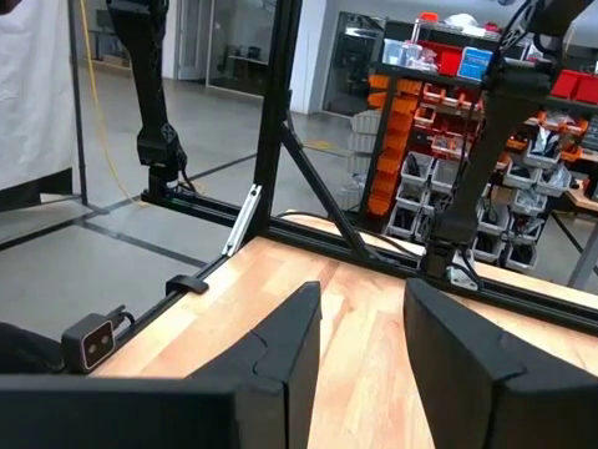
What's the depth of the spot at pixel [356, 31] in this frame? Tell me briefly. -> Roughly 5.23 m.
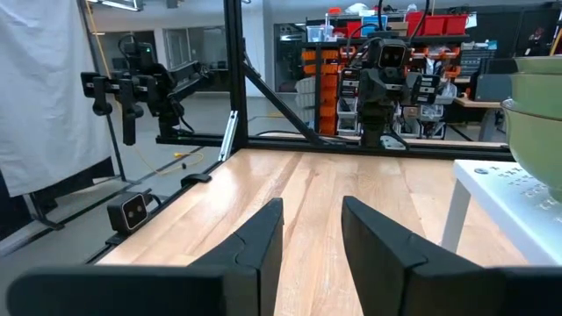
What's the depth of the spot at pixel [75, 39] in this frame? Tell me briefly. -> Roughly 2.53 m.
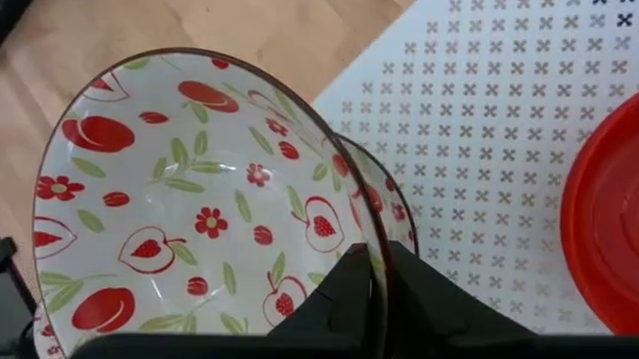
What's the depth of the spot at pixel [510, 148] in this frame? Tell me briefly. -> Roughly 0.19 m.
